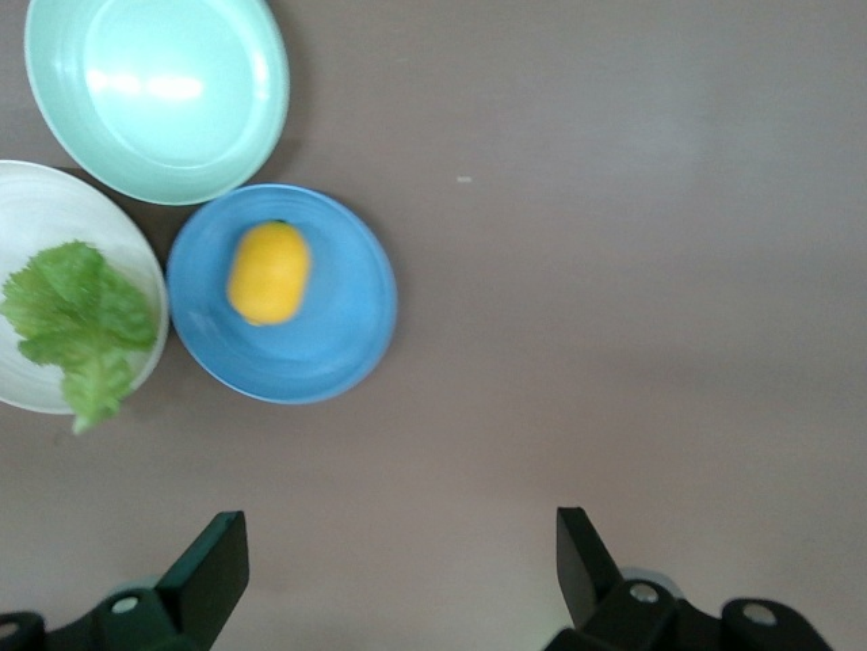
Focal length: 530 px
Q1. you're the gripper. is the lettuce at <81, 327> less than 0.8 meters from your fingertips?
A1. yes

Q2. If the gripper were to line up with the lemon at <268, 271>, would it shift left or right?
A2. Left for the lemon at <268, 271>.

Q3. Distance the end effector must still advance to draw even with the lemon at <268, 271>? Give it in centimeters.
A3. Something like 26.0 centimeters.

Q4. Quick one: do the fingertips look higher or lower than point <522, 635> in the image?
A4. The fingertips are higher in the image.

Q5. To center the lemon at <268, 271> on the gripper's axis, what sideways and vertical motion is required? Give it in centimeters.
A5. Move the gripper 11.9 centimeters left and 7.4 centimeters up.

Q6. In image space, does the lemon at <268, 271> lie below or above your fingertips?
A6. In the camera image, the lemon at <268, 271> is above the fingertips.

